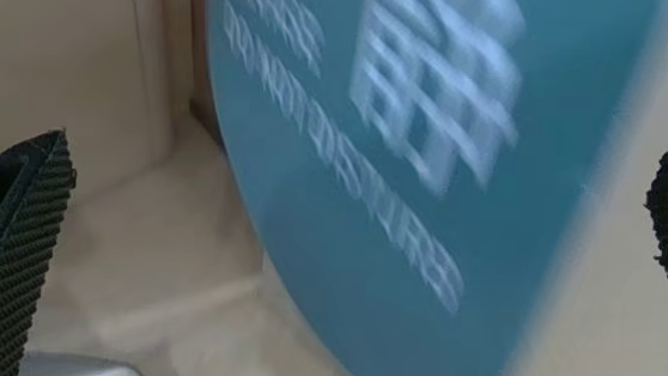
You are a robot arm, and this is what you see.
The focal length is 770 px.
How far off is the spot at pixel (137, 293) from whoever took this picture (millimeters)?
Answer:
967 mm.
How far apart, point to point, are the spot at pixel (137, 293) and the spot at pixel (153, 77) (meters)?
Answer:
0.281 m.
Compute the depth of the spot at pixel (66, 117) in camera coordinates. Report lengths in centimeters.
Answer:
94.2 cm.
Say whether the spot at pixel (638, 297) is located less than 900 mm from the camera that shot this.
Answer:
Yep.
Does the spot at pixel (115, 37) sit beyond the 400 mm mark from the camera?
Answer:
Yep.
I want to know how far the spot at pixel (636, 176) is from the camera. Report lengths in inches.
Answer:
16.9 in.
